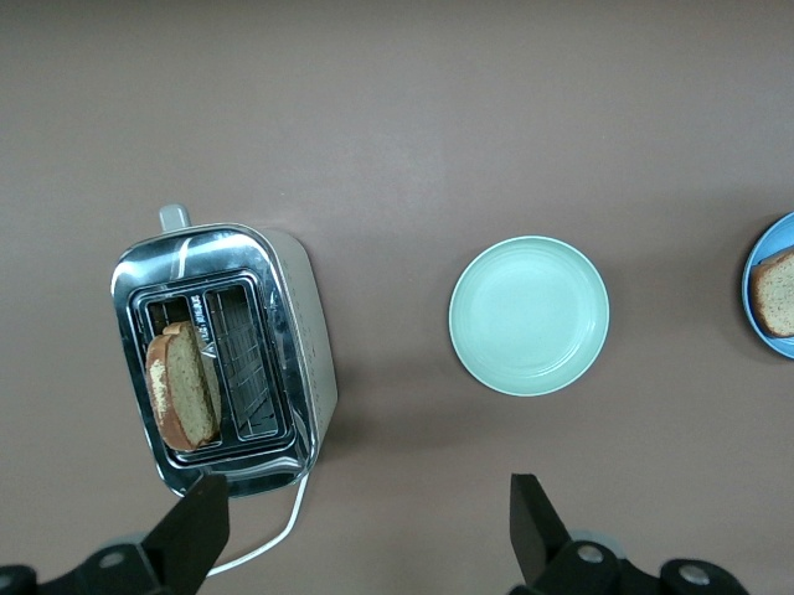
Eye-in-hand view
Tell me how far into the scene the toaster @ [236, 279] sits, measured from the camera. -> 0.416 m
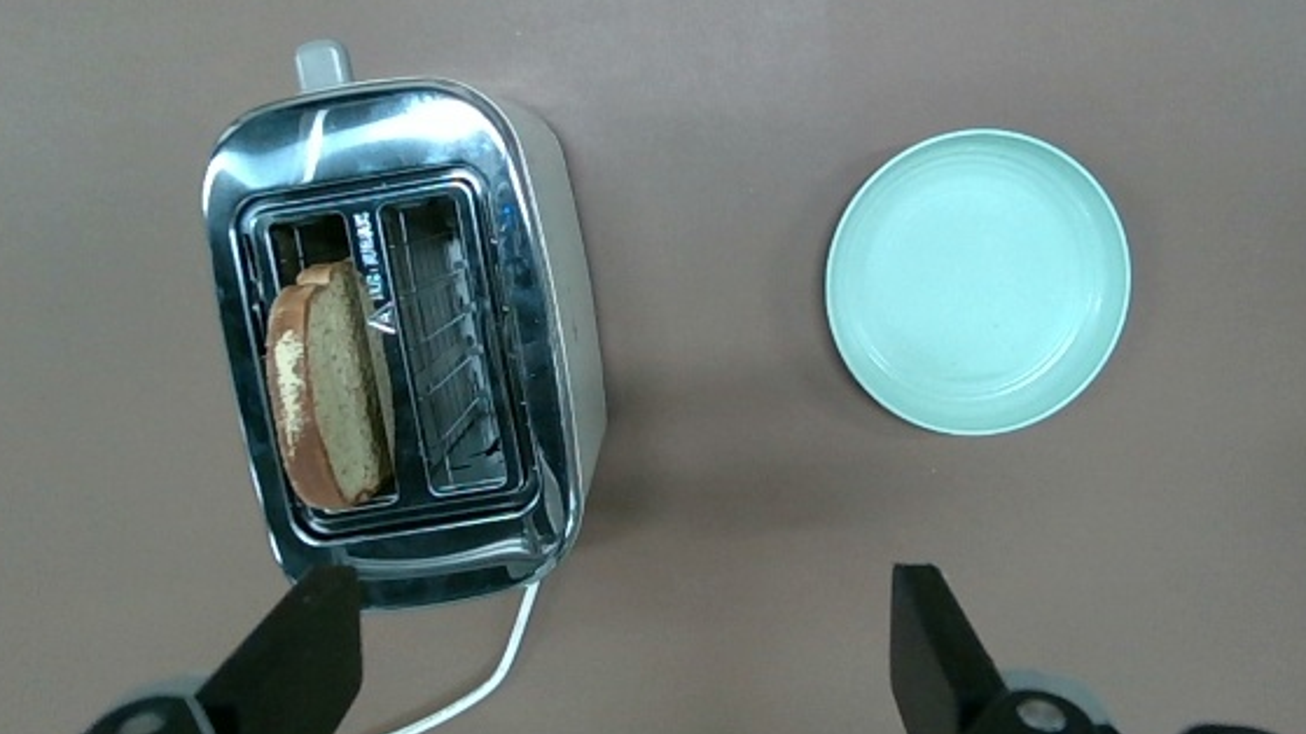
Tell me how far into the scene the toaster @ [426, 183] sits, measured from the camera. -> 0.410 m
